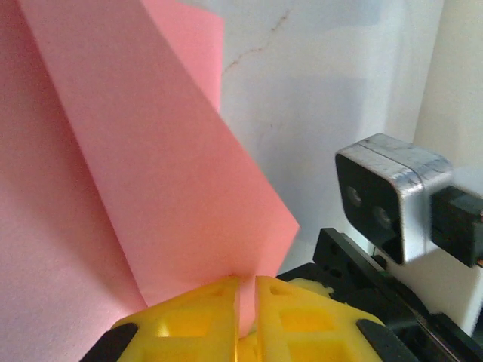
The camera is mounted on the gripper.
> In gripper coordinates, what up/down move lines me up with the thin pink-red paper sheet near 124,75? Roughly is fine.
You'd move 0.06 m up.
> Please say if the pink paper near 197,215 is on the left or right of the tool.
Left for the pink paper near 197,215.
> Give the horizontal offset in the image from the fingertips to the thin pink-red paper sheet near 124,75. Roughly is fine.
Estimate: 0.03 m to the left.
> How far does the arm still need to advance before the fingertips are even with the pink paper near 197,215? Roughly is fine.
It's 0.02 m.
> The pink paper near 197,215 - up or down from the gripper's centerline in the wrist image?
It's up.
